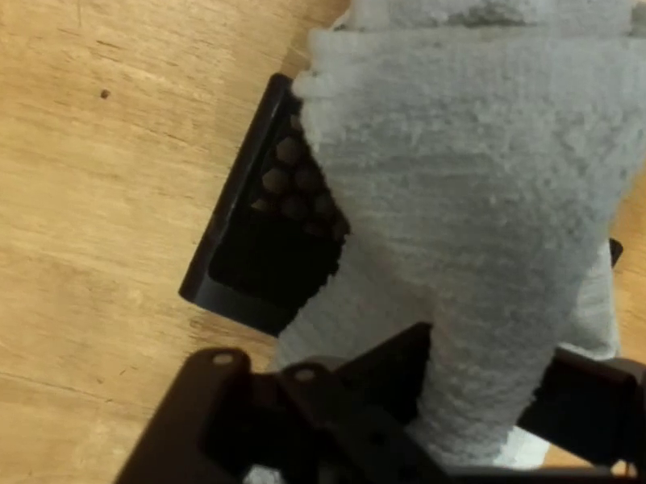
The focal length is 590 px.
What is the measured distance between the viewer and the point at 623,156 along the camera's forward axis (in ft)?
0.398

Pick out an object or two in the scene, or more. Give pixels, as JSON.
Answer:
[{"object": "black perforated plastic bin", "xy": [238, 303]}]

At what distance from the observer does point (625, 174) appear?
12.2 centimetres

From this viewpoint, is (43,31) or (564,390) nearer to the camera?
(564,390)

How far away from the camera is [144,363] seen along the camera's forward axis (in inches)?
13.31

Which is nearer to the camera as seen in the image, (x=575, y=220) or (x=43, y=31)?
(x=575, y=220)

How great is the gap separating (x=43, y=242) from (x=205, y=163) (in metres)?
0.095

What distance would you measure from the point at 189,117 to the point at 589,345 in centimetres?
23.2

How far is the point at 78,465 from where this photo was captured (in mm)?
349

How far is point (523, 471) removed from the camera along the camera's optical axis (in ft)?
0.312

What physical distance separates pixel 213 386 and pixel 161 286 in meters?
0.225

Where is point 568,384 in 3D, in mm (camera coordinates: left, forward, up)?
(-59, 139, -34)

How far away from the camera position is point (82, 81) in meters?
0.302

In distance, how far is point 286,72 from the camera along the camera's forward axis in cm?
30.9

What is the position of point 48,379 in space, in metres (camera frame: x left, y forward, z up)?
(0.154, 0.336, -0.078)

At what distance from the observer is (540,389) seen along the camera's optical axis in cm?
14.1

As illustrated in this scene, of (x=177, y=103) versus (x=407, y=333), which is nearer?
(x=407, y=333)

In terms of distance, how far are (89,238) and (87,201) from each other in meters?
0.020
